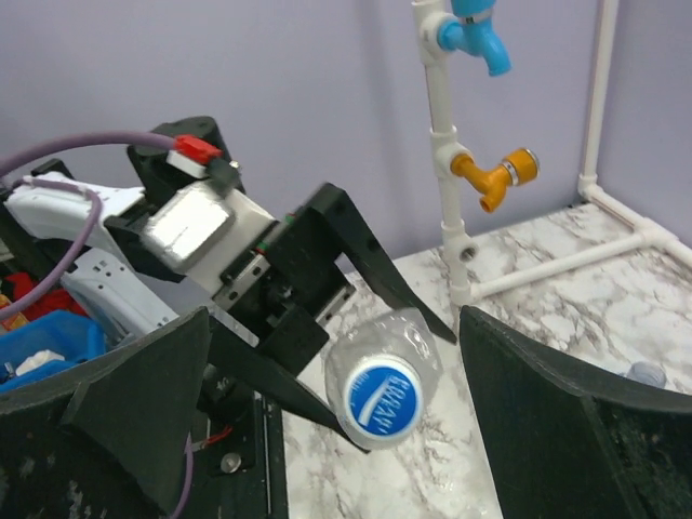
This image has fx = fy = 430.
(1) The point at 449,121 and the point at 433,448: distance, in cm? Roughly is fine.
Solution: 42 centimetres
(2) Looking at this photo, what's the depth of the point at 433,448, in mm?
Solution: 563 millimetres
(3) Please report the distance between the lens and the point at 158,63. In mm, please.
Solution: 611 millimetres
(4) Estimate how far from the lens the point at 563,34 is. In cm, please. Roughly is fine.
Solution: 70 centimetres
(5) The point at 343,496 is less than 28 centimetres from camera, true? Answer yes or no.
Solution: No
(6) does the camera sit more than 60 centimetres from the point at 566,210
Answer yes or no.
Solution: Yes
